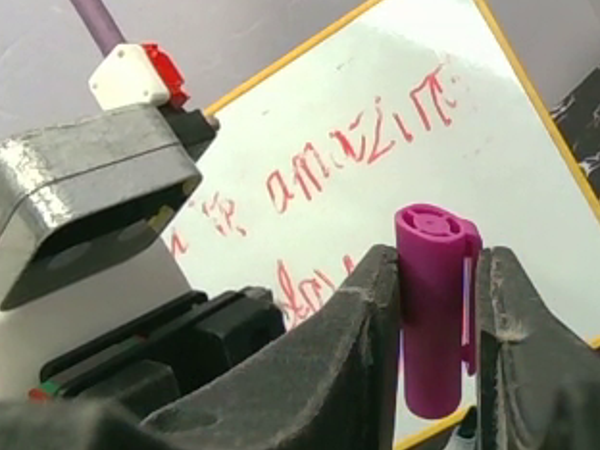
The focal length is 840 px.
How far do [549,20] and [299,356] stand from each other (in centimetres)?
82.4

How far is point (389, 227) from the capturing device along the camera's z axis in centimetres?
55.9

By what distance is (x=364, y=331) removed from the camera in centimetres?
10.3

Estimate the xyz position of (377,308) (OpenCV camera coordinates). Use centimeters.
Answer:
(1.1, 1.1, 11.1)

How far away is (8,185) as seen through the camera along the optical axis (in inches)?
7.32

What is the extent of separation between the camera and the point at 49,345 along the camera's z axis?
0.220 m

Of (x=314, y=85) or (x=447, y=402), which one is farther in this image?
(x=314, y=85)

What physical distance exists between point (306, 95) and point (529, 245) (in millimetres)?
190

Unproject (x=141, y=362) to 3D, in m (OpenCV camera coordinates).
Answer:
(-0.037, 0.033, 0.219)

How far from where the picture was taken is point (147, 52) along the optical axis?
23.1 centimetres

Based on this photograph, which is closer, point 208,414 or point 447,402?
point 208,414

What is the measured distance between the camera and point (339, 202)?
1.893 ft

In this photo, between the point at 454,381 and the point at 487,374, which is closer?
the point at 487,374

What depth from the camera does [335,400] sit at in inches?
3.25

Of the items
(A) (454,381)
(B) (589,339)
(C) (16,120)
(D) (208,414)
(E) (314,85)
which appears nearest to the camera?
(D) (208,414)

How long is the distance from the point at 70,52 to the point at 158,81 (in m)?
0.497

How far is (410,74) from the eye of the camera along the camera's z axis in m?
0.554

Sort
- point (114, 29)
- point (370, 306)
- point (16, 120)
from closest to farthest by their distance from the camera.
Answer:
point (370, 306) < point (114, 29) < point (16, 120)

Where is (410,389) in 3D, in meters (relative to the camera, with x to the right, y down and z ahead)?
(0.020, 0.030, 0.152)

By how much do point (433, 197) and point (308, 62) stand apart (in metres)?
0.133

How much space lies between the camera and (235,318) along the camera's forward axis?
0.232 meters

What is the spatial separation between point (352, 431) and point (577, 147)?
27.49 inches
